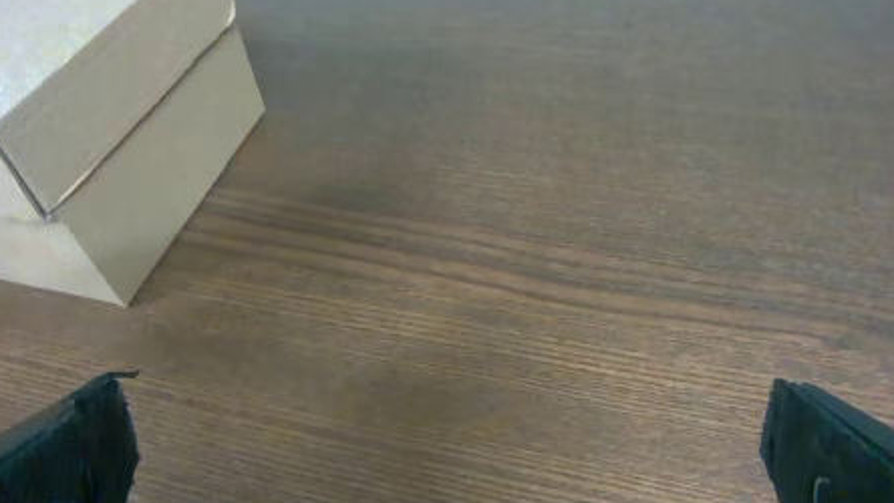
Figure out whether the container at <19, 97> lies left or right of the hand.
left

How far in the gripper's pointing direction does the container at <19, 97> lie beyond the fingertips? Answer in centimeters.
13.1

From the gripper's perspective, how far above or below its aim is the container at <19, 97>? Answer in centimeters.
up: 0.6

